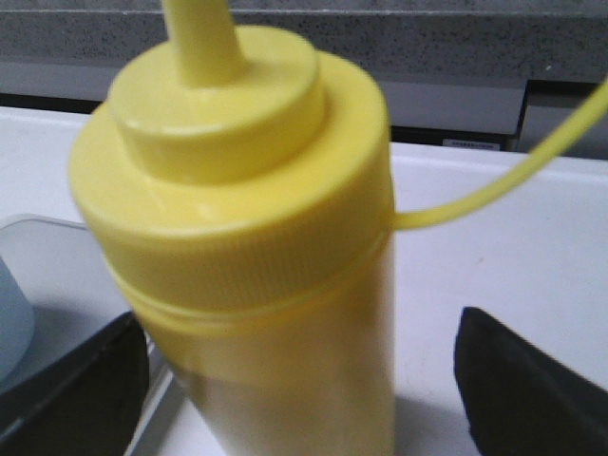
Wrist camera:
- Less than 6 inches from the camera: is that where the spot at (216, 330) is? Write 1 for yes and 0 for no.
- 1
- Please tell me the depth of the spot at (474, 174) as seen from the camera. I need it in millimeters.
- 313 millimeters
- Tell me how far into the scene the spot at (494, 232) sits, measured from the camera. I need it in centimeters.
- 27.5 centimeters
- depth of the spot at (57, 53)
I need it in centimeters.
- 39.8 centimeters
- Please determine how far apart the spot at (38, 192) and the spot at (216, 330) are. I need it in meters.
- 0.338 meters
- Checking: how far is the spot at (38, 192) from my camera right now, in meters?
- 0.362 meters
